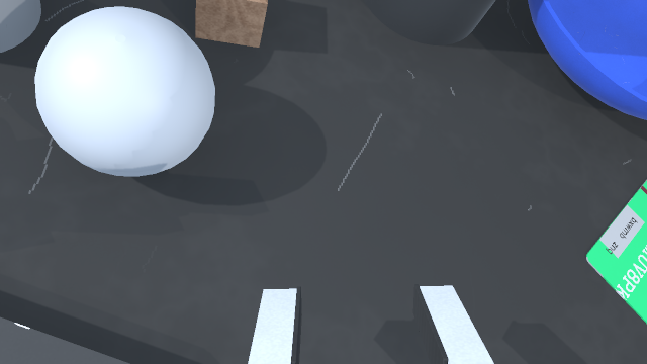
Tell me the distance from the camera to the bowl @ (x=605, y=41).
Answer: about 0.282 m
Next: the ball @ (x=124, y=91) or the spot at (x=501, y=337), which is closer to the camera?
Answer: the ball @ (x=124, y=91)
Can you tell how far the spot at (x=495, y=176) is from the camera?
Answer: about 0.225 m
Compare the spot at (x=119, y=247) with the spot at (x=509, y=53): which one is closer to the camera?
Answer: the spot at (x=119, y=247)
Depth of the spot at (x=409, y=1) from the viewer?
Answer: about 0.230 m
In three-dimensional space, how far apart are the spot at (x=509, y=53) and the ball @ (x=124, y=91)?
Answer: about 0.209 m
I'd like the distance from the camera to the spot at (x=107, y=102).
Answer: about 0.137 m
